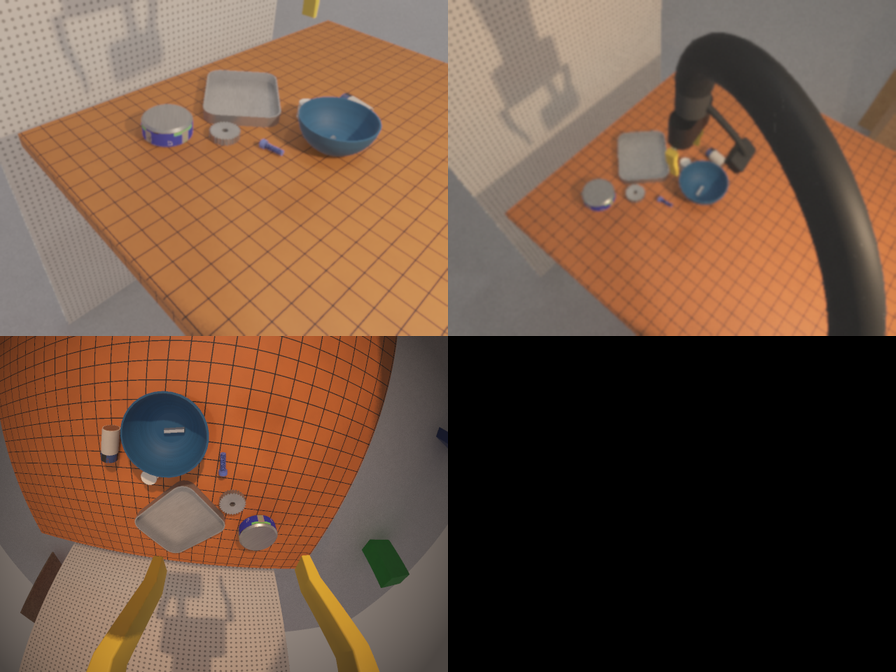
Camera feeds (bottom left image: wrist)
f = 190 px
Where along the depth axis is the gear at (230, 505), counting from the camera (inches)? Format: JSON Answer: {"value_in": 15.0}
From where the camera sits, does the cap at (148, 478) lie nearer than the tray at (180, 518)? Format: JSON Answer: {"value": true}
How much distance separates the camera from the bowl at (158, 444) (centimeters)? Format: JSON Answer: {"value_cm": 30.7}
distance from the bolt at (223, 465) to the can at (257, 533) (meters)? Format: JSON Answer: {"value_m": 0.160}
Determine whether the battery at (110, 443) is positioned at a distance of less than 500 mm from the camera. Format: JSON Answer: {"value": true}
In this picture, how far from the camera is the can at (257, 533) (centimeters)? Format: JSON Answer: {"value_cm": 39.8}
